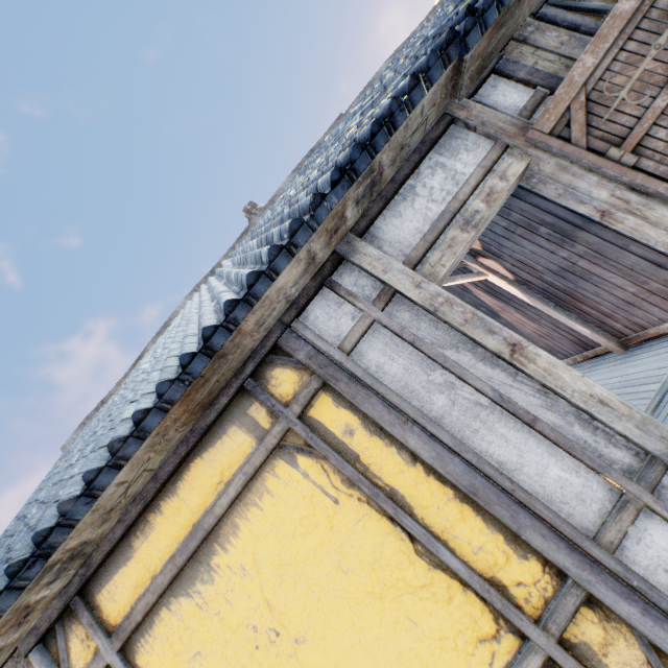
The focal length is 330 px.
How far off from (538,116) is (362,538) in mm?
3161

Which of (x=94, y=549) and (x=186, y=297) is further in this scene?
(x=186, y=297)

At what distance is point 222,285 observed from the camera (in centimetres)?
312

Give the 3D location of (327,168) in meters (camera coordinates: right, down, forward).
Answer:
(-0.05, -1.11, 2.25)

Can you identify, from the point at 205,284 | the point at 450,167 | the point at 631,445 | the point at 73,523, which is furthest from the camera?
the point at 205,284

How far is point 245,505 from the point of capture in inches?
85.0

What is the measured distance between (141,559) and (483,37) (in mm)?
4028

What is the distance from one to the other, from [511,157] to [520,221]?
6.01 ft

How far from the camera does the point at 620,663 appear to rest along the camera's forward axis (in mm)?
1651

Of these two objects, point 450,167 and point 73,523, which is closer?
point 73,523

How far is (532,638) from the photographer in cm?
171

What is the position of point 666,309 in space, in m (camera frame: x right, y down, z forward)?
(3.63, -0.27, 3.65)

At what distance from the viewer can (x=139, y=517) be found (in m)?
2.25

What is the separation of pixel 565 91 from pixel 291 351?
2.54 m

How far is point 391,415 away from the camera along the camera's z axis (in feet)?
6.89

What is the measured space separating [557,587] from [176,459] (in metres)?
2.36

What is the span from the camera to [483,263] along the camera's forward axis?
5211 mm

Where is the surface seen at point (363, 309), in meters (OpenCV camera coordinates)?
(0.21, -0.17, 2.30)

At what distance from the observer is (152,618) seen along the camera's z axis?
6.87 feet

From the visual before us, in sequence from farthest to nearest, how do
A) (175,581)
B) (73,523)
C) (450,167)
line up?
1. (450,167)
2. (175,581)
3. (73,523)

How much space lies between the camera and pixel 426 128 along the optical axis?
7.70 feet

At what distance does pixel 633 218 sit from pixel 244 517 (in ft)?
10.7

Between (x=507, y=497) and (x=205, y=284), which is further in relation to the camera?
(x=205, y=284)
